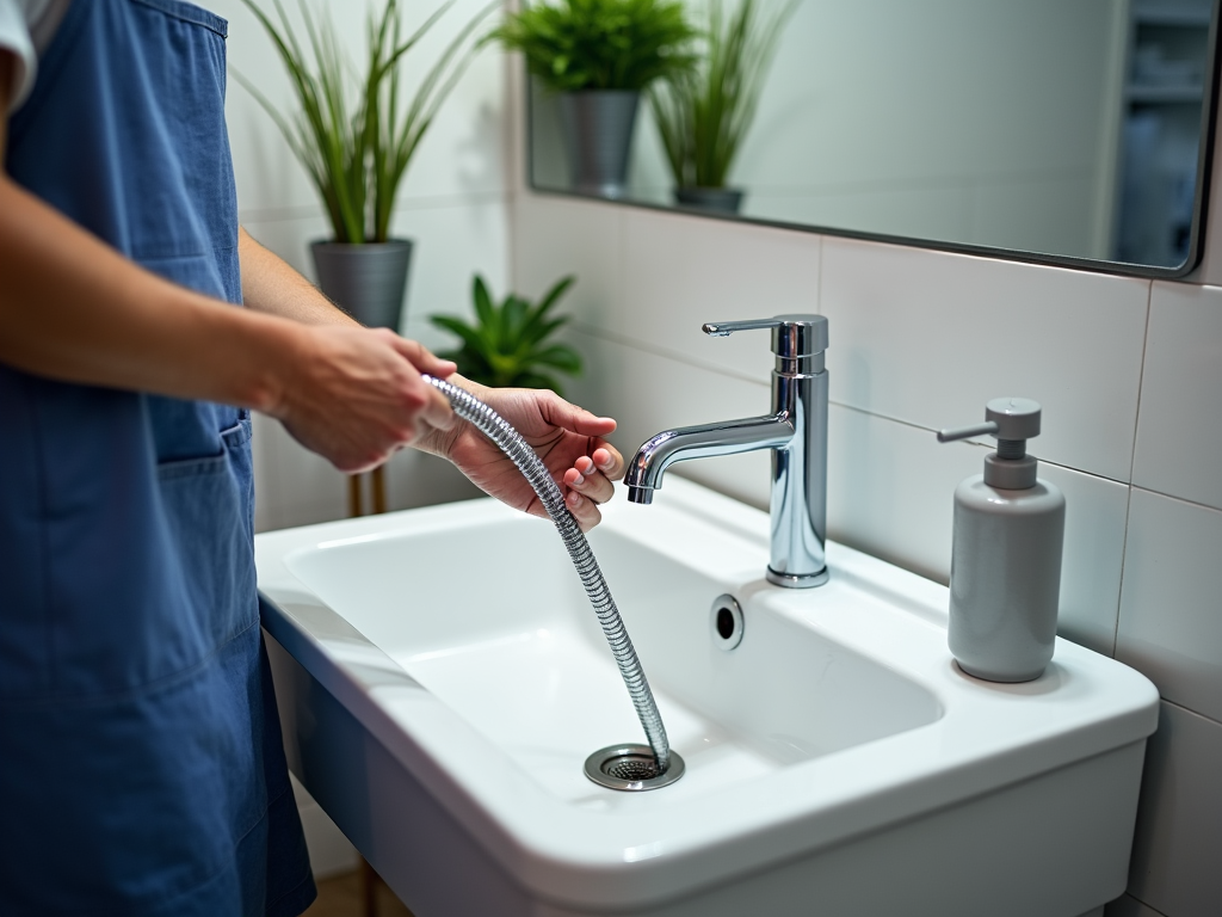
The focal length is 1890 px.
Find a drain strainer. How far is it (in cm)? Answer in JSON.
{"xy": [630, 768], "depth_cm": 130.4}
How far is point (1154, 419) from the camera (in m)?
1.158
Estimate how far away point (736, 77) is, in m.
1.704
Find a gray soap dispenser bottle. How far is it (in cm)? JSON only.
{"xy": [1006, 553], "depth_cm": 114.0}
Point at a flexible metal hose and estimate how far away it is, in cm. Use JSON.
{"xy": [574, 552], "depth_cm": 121.9}
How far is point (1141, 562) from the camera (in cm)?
118.3
